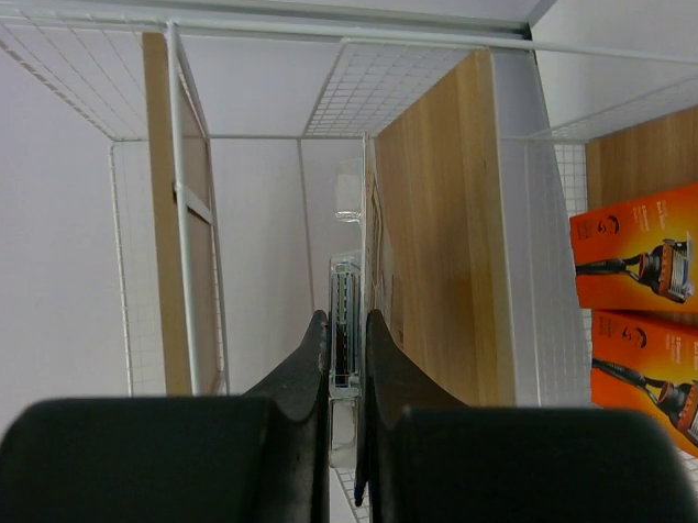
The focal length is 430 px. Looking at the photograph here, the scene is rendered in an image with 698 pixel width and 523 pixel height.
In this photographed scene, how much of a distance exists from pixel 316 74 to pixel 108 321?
37.1cm

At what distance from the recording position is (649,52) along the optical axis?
393mm

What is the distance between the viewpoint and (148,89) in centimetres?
18.8

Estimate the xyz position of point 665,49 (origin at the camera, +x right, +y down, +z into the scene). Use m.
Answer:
(0.283, -0.190, 0.378)

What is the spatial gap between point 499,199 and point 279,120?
0.354 m

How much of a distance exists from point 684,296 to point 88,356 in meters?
0.545

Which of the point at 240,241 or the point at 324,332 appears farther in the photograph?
the point at 240,241

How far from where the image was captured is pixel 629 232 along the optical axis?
0.385 metres

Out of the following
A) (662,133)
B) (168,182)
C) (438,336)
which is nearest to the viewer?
(168,182)

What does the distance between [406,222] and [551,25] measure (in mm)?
370

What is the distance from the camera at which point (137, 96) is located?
0.476m

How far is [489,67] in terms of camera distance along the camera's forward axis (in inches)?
8.73

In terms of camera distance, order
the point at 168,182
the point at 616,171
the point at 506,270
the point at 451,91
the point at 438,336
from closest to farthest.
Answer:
the point at 168,182
the point at 506,270
the point at 451,91
the point at 438,336
the point at 616,171

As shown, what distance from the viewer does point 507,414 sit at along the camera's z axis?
33mm

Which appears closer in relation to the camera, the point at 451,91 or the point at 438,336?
the point at 451,91

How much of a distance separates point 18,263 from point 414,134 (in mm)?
401

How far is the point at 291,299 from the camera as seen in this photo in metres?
0.483

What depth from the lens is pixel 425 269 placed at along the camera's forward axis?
0.305 m

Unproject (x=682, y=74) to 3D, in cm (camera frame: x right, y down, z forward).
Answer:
(28.8, -16.2, 36.4)

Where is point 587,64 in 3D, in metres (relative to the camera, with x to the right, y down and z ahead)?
(0.261, -0.216, 0.463)

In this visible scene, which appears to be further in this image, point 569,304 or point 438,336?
point 569,304

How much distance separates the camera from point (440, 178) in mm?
271

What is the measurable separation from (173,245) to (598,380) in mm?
429
